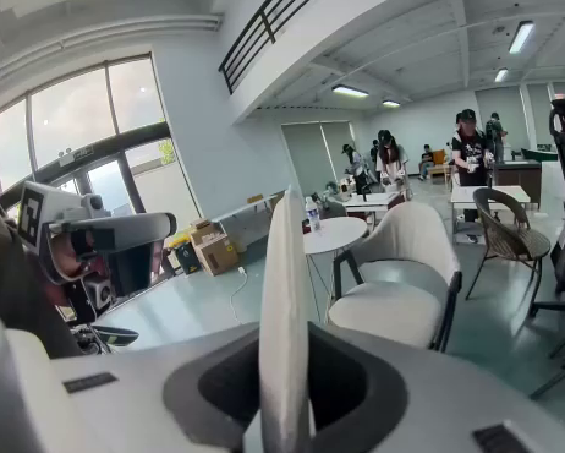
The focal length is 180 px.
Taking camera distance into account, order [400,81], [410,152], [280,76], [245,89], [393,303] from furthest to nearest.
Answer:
[410,152] → [400,81] → [245,89] → [280,76] → [393,303]

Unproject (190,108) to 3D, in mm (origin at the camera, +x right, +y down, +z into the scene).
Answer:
(-1757, -2237, 2930)

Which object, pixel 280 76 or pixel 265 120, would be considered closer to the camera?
pixel 280 76

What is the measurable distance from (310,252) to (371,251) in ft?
0.971

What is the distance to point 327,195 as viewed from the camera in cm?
484.1

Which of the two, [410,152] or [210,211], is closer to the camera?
[210,211]

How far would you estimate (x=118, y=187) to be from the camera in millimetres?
2572

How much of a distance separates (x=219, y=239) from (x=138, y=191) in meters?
1.842

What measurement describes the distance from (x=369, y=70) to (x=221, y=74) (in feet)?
9.874

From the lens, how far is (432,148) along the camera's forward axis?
4.280 meters

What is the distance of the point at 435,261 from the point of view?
57.7 cm

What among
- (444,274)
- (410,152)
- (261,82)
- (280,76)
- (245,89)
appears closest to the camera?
(444,274)

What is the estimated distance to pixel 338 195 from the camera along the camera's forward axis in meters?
4.751

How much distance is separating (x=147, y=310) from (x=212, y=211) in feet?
6.509

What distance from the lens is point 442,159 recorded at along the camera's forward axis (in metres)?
4.239

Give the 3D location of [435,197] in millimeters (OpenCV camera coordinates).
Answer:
(3398, -649, 3320)

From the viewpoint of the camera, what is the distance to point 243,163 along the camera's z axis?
3.601m

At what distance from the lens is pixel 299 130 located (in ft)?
14.463

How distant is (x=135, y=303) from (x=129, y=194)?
1.869m

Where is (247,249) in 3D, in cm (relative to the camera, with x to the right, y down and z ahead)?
(-64.5, 41.8, 333.9)

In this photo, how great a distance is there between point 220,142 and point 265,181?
1.227 meters

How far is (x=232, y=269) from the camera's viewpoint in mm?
2637

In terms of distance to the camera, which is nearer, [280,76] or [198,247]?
[280,76]
